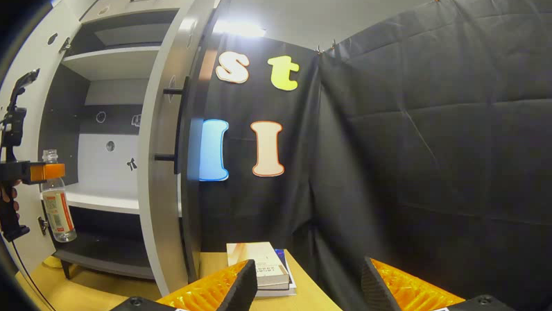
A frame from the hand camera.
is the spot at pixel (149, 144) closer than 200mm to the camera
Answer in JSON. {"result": false}
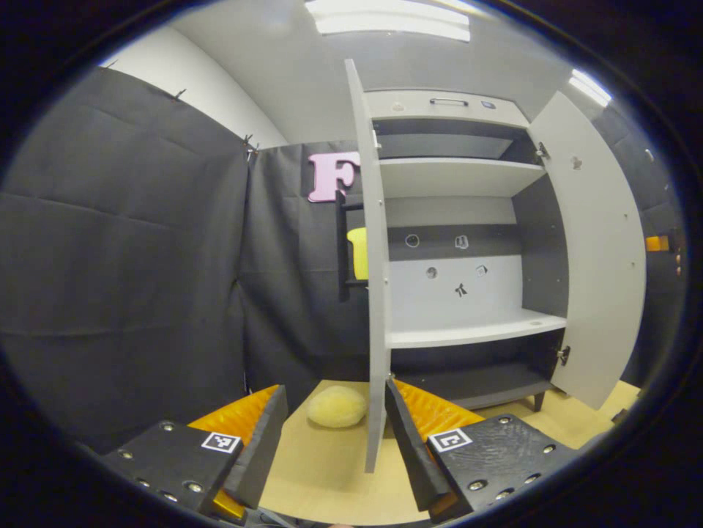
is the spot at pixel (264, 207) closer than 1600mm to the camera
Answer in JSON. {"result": true}
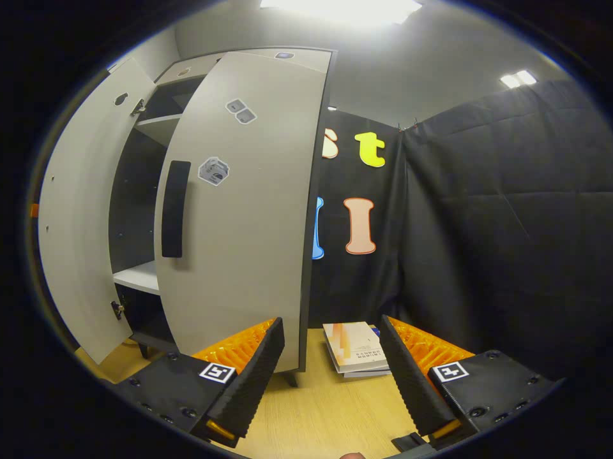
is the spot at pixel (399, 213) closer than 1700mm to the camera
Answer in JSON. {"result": true}
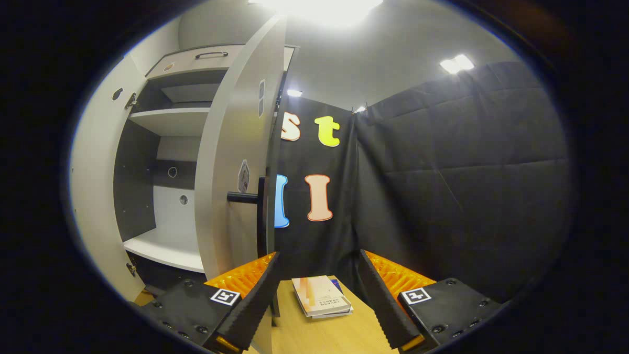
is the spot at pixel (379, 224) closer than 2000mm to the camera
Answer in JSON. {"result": true}
